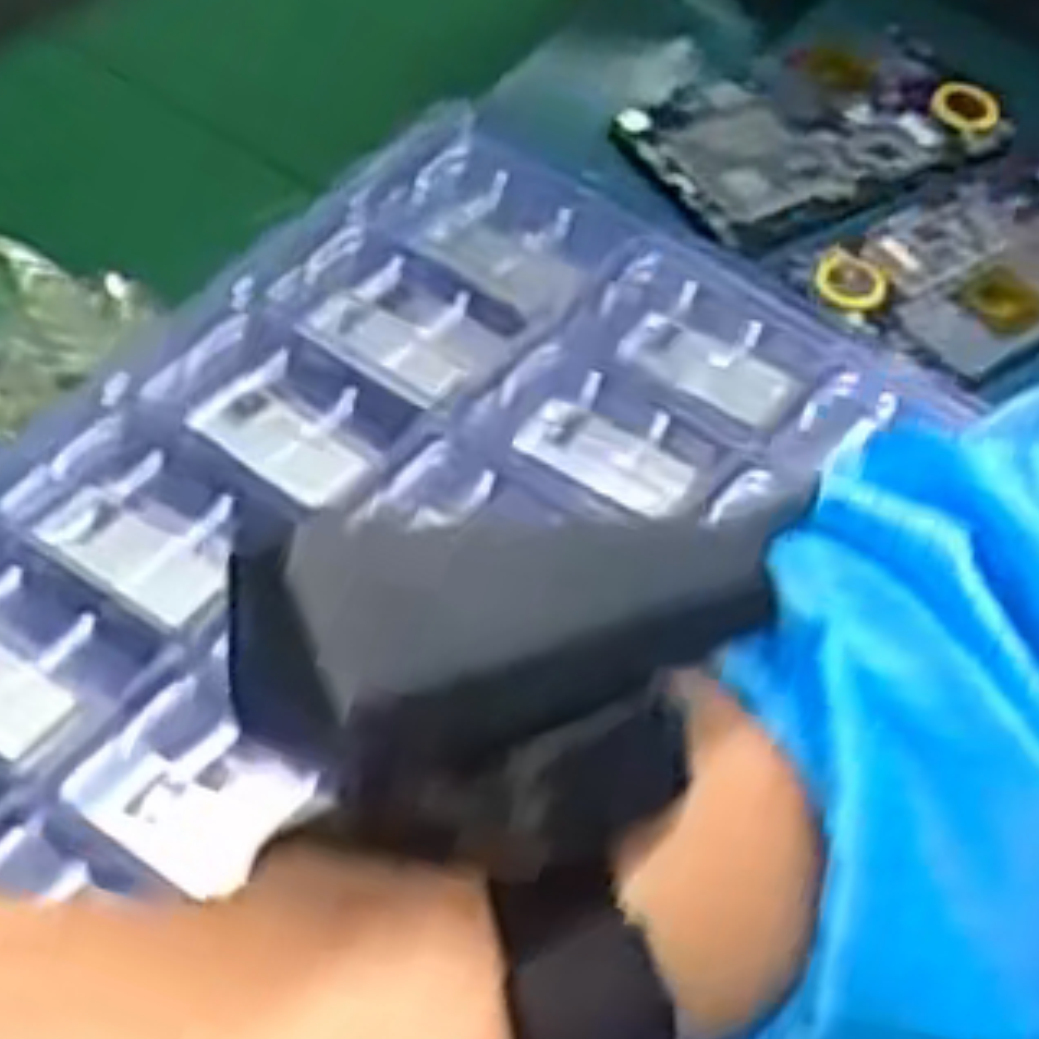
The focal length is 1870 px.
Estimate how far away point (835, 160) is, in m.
0.59
